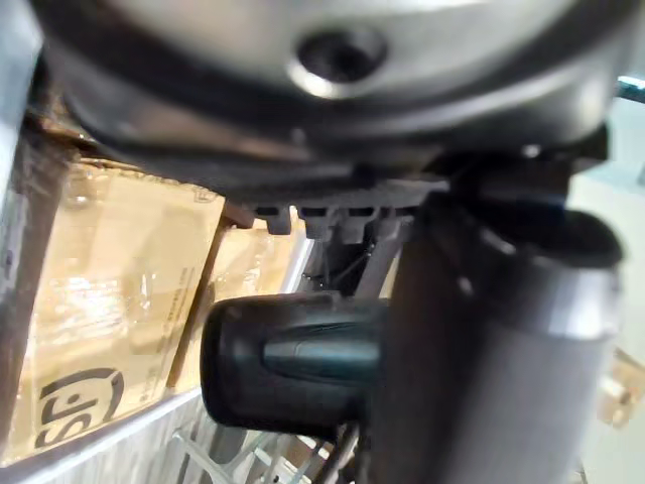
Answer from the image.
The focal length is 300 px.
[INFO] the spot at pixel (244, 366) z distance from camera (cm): 8.7
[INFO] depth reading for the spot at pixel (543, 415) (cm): 4.2
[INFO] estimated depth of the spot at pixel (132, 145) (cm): 5.2
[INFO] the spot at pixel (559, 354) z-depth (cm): 3.9
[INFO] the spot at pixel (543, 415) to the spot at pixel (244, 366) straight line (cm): 7.2
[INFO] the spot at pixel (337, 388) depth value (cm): 8.3
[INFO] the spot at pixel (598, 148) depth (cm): 4.5
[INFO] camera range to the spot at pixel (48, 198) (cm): 20.1
